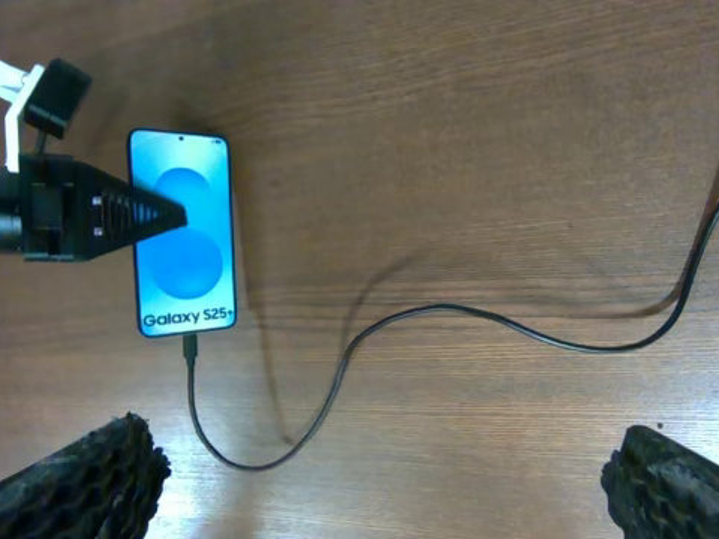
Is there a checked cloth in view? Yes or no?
no
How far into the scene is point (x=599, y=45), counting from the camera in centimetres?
approximately 31.2 centimeters
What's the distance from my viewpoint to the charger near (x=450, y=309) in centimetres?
approximately 36.6 centimeters
